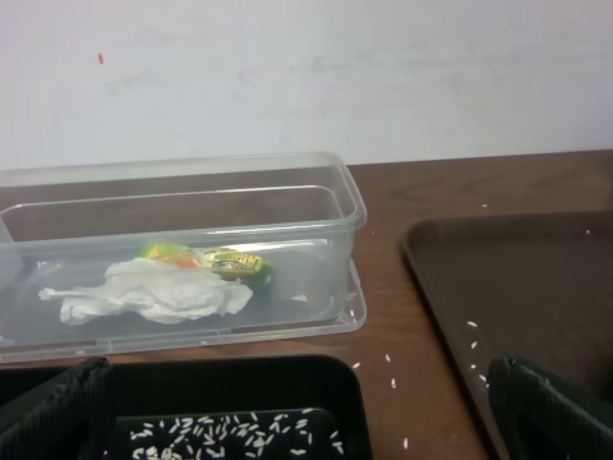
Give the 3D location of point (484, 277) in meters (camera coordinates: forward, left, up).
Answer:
(0.381, -0.163, -0.044)

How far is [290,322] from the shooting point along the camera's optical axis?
0.338 metres

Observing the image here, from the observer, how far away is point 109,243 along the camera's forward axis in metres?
0.270

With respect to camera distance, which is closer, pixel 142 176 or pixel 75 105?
pixel 142 176

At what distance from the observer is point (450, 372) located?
0.970 ft

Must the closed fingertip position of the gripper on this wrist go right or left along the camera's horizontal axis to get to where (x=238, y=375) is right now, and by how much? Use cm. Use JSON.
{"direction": "left", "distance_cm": 4.0}

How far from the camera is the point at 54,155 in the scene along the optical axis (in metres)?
0.559

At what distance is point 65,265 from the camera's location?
0.294 metres

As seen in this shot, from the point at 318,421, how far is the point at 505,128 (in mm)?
518

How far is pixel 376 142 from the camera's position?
0.597m

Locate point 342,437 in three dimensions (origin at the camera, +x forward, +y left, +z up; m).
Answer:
(0.251, -0.022, -0.126)

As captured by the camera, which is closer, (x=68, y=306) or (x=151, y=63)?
(x=68, y=306)

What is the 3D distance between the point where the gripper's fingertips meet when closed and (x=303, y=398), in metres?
0.187

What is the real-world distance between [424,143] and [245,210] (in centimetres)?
32.7

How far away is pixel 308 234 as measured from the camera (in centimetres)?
28.8

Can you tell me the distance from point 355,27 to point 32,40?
392 mm

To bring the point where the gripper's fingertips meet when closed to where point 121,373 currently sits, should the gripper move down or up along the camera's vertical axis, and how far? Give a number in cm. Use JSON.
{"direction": "down", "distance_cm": 5.5}

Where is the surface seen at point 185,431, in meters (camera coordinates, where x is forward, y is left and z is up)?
(0.258, 0.076, -0.126)

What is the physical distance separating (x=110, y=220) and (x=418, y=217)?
327 mm

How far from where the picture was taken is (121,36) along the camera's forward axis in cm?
49.5

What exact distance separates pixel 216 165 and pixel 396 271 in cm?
19.4

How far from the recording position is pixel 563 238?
1.424ft

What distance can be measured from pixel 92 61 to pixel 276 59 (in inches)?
8.96

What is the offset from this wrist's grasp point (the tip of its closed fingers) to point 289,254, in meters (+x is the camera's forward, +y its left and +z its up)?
(0.210, 0.010, 0.016)

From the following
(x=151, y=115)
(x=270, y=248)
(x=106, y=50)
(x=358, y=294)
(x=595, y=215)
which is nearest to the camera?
(x=270, y=248)

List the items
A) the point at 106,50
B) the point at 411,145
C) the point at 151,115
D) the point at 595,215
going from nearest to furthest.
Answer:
the point at 595,215 → the point at 106,50 → the point at 151,115 → the point at 411,145

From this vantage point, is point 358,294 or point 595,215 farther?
point 595,215
